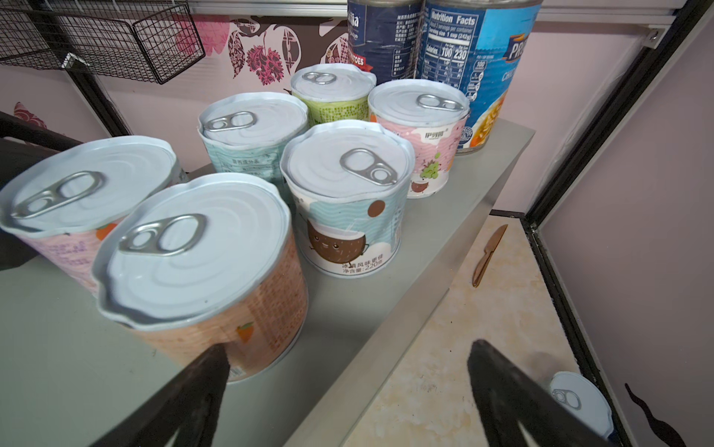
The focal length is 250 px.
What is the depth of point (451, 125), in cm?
16.8
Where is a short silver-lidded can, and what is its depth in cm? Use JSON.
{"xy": [346, 165], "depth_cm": 13.6}
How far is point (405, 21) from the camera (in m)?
0.217
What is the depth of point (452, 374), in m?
0.429
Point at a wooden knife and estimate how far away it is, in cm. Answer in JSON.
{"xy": [489, 249], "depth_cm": 59.9}
